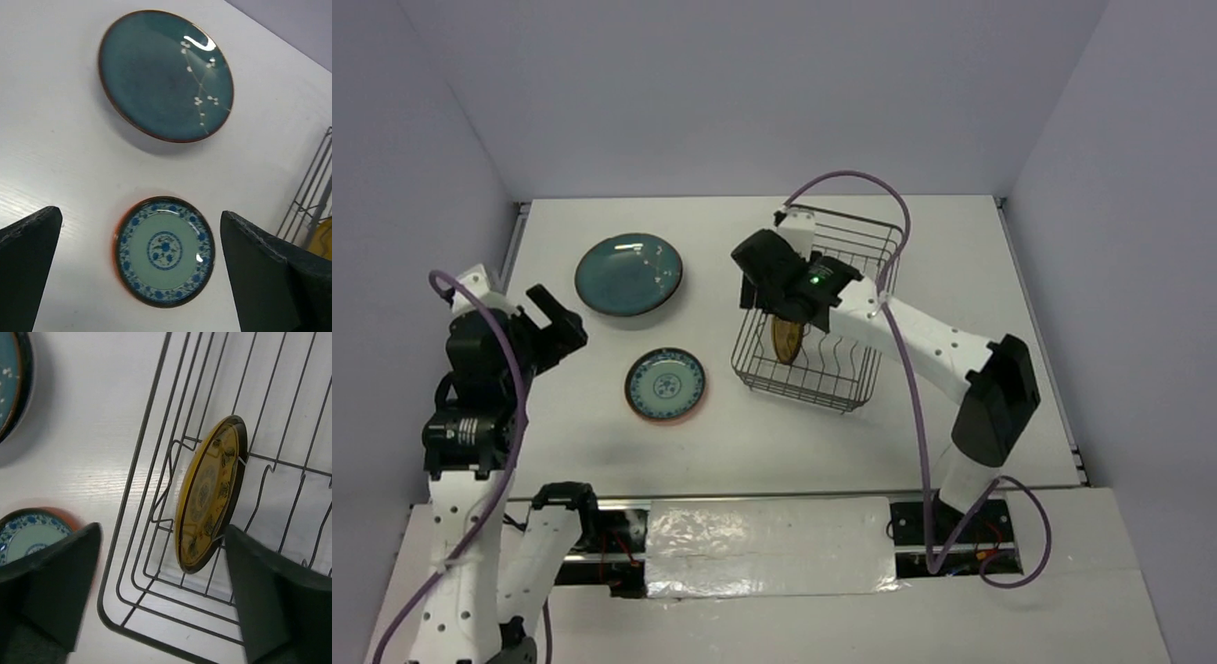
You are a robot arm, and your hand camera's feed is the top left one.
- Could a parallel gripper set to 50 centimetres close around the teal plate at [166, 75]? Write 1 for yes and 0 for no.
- 1
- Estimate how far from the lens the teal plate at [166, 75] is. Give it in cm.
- 44.6 centimetres
